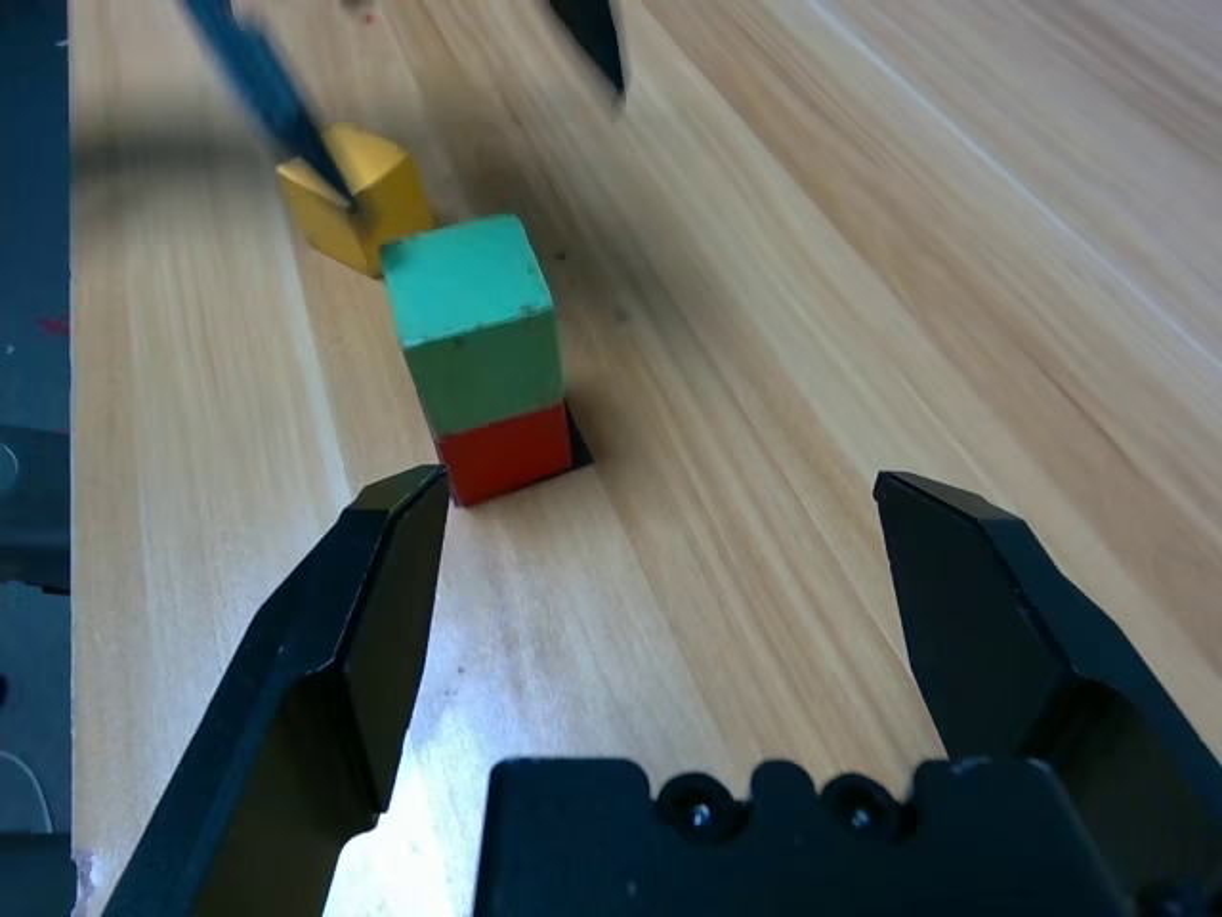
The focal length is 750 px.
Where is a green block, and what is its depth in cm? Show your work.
Pixel: (468, 287)
Opposite edges: (452, 226), (500, 419)
Size in the image = sqrt((500 - 452)**2 + (419 - 226)**2) = 199 px
Actual size ~ 5.6 cm
Depth = focal length * actual size / size in the image = 750 * 5.6 / 199 = 21.1 cm
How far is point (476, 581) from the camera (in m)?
0.231
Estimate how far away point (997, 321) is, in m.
0.272
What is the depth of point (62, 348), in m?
1.269
